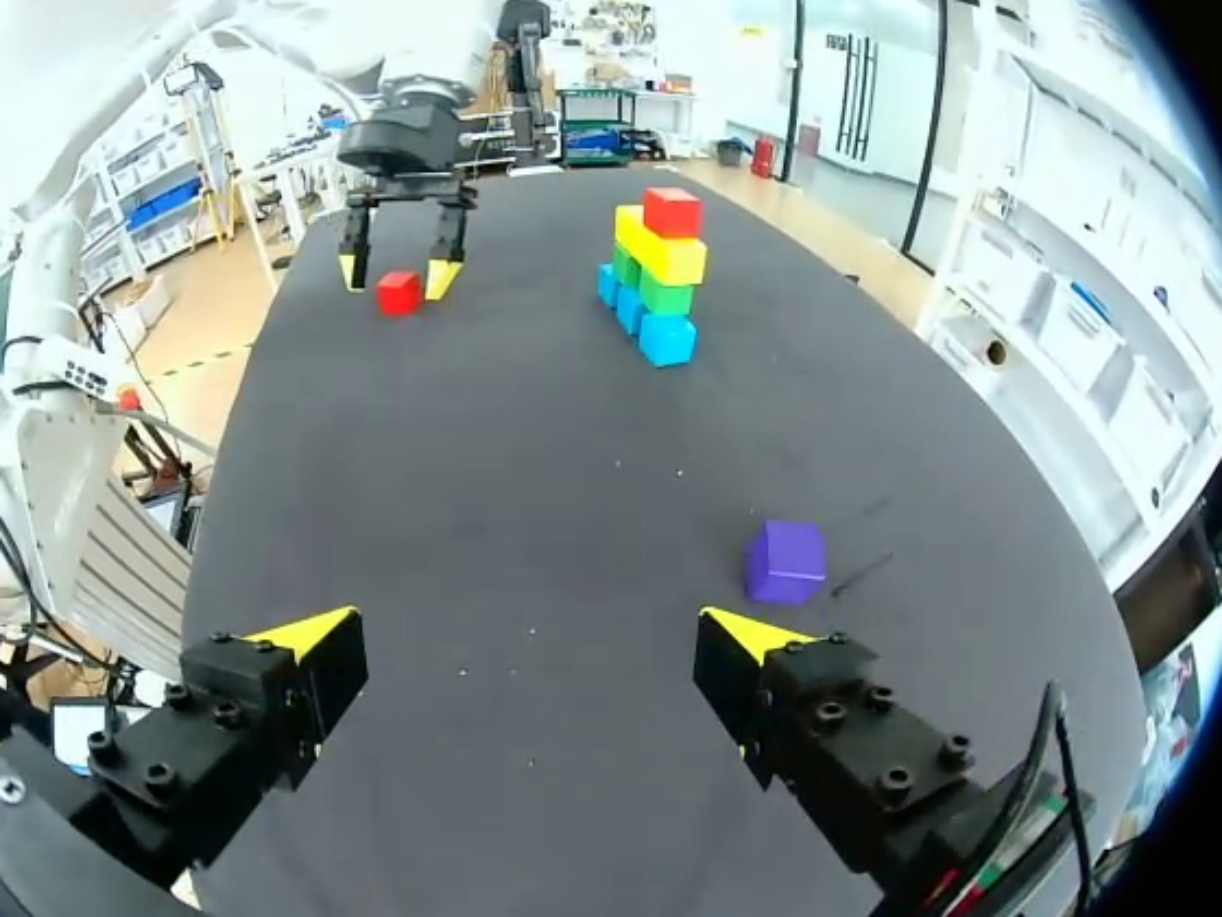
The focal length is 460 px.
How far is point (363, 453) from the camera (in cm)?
28.3
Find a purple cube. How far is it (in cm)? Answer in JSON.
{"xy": [786, 555], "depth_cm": 18.6}
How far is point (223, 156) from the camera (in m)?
2.52
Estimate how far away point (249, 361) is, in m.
0.37
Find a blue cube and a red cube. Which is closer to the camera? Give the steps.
Blue cube: at (666, 337), depth ≈ 31.6 cm
Red cube: at (671, 208), depth ≈ 26.8 cm
Depths: 26.8 < 31.6
Answer: red cube
